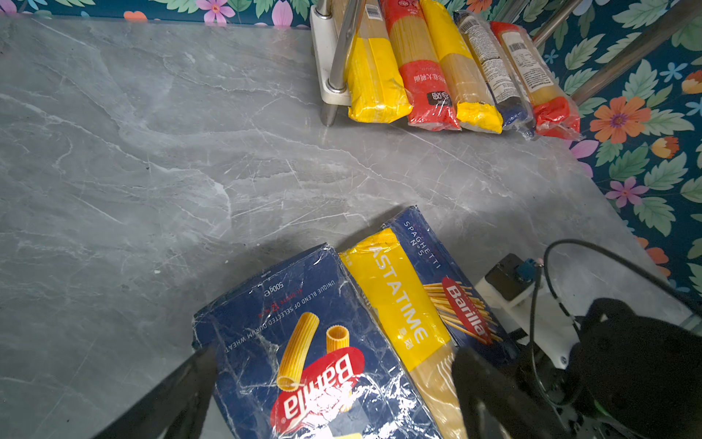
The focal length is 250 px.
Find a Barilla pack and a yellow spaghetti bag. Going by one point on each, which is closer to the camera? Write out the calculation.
Barilla pack: pixel (474, 326), depth ≈ 29.1 cm
Yellow spaghetti bag: pixel (376, 86), depth ≈ 32.3 cm
Comparison: 29.1 < 32.3
Closer to the camera: Barilla pack
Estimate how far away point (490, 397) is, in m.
0.076
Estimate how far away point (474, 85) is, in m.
0.377
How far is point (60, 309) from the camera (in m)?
0.235
